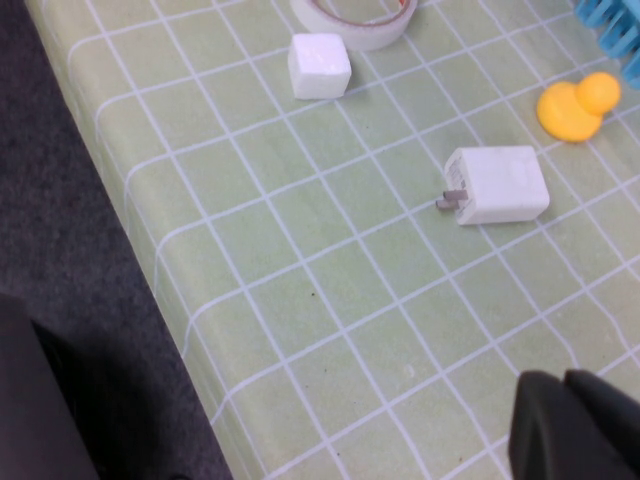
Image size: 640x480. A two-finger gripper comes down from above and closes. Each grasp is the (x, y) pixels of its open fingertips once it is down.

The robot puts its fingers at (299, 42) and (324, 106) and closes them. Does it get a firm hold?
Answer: Yes

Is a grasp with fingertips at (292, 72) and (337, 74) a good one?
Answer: No

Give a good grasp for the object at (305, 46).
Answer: [[273, 74], [355, 71]]

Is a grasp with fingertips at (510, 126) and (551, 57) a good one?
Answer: No

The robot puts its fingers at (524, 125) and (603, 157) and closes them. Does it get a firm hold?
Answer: No

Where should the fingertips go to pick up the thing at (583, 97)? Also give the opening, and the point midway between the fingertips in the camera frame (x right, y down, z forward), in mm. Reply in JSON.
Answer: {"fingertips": [[533, 88], [609, 120]], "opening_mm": 59, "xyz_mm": [182, -101, 429]}

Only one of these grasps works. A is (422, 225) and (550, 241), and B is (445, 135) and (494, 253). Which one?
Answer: B

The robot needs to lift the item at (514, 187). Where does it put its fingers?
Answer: [[469, 144], [495, 245]]

